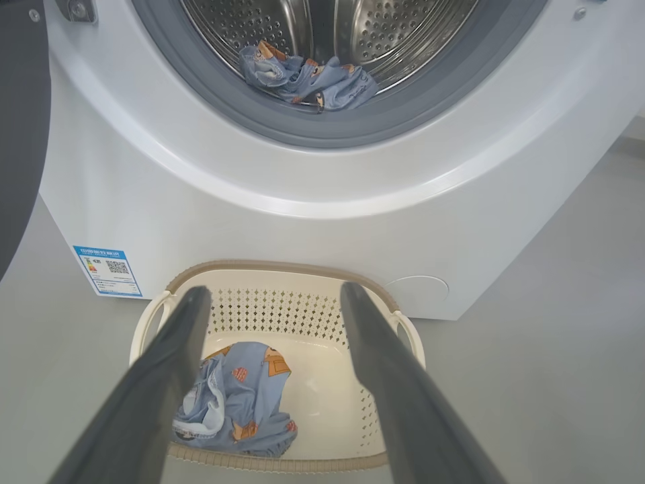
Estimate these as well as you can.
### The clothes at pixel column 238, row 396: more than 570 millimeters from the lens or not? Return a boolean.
false

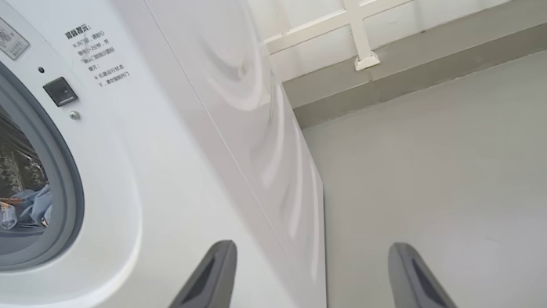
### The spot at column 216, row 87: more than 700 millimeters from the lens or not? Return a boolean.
false

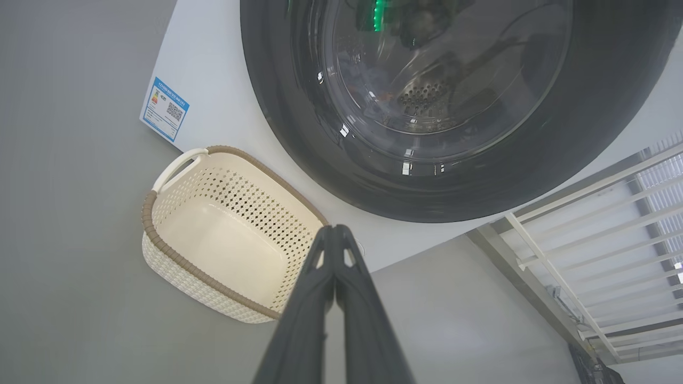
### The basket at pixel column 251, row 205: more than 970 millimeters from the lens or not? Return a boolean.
false

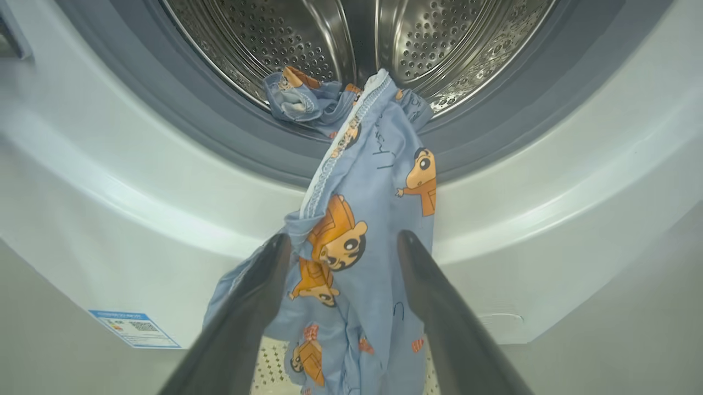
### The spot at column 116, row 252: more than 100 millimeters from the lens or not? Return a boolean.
true

